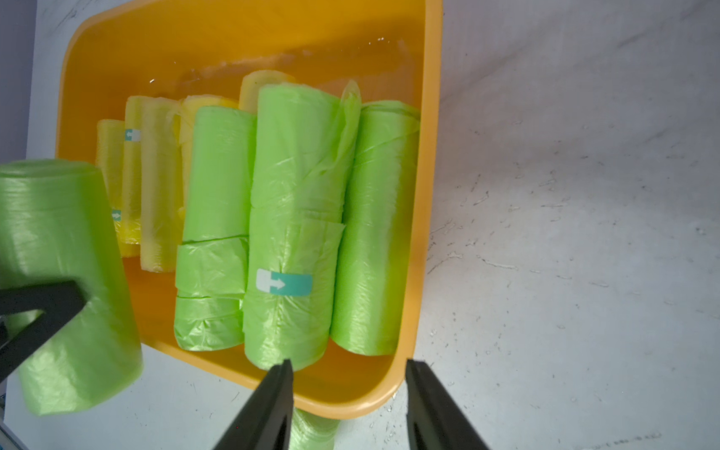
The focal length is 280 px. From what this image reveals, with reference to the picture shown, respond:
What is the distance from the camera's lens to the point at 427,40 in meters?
0.135

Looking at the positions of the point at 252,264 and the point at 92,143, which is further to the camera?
the point at 92,143

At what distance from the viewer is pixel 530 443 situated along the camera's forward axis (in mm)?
185

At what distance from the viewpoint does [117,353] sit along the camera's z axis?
0.549ft

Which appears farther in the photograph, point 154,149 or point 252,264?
point 154,149

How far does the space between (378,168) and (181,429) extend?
336 millimetres

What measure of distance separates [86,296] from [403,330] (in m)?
0.182

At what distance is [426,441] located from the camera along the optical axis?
78 mm

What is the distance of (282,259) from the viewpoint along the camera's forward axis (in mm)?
134

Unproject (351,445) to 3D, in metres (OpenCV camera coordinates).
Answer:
(-0.007, 0.161, 0.227)

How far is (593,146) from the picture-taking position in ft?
0.568

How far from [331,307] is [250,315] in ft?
0.138

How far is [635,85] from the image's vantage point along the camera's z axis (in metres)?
0.166

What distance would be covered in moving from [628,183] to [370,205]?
5.83 inches

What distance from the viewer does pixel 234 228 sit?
0.151 metres

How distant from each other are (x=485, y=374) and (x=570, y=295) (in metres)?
0.070

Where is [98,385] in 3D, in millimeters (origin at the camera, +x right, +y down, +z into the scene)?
(-153, 88, 160)

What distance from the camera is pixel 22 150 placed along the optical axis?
1.421 feet

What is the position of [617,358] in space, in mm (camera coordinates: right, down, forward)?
(145, 70, 170)

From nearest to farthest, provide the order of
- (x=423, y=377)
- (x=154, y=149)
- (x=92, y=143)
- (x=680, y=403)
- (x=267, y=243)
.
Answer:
(x=423, y=377) → (x=267, y=243) → (x=680, y=403) → (x=154, y=149) → (x=92, y=143)

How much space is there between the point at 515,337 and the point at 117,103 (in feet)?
1.364

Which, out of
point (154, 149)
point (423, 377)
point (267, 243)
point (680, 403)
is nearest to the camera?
point (423, 377)
